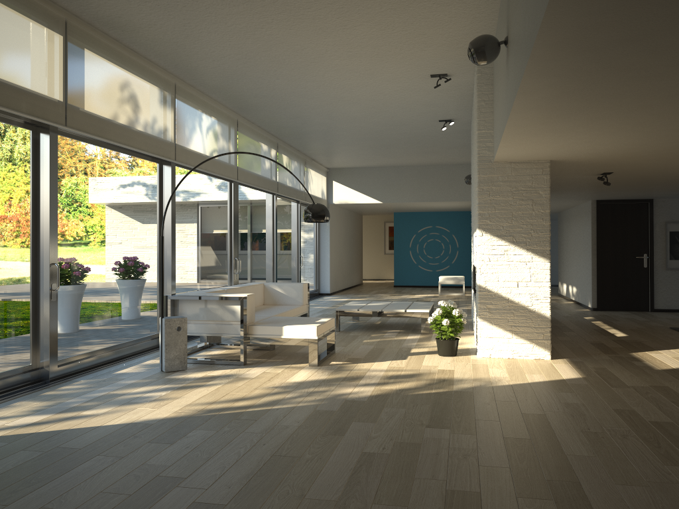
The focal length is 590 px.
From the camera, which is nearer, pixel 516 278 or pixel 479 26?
pixel 479 26

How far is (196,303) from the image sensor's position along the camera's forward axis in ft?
18.6

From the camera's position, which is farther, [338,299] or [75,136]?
[338,299]

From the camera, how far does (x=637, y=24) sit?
90.8 inches

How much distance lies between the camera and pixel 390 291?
1555 centimetres

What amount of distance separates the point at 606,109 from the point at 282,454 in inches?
112

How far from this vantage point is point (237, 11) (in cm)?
486

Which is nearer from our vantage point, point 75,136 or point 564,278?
point 75,136

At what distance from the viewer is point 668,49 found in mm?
2590

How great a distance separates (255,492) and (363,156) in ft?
33.6

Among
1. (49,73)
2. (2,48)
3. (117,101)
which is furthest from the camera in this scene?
(117,101)

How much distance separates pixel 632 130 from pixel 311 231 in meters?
9.76

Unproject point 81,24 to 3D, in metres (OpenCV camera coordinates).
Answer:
(-2.19, -1.89, 4.98)

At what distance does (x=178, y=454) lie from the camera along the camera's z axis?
3.09m

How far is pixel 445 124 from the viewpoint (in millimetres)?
9257

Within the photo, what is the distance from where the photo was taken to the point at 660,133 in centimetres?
446

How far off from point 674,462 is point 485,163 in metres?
3.50

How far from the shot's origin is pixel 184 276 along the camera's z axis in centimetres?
702

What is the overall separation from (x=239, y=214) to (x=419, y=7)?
472cm

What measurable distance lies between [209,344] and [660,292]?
7.86m

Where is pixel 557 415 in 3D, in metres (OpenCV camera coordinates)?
(1.41, 1.09, 3.81)

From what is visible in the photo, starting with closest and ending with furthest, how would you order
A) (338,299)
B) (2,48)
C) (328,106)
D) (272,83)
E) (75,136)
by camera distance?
(2,48) < (75,136) < (272,83) < (328,106) < (338,299)

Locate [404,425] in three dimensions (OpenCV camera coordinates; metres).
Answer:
(0.40, 1.09, 3.59)
